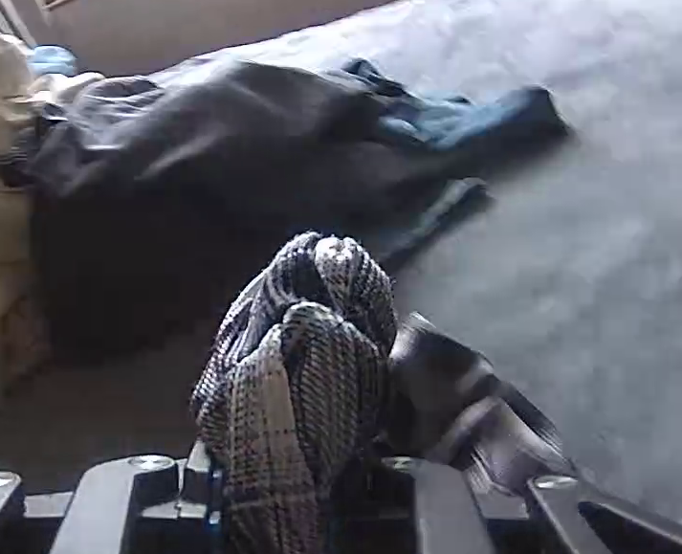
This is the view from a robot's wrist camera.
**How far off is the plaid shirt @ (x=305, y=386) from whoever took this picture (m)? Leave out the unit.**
0.102

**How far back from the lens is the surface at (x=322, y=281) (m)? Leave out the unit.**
0.116

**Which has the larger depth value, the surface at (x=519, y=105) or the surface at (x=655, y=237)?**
surface at (x=519, y=105)

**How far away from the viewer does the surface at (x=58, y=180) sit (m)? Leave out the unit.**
0.496

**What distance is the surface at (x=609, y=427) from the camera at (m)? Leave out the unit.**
0.335

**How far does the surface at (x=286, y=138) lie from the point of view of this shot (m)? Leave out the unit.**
0.537

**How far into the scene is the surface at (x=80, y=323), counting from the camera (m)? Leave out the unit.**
0.502

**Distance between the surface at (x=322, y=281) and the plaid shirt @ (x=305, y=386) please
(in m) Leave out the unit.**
0.021

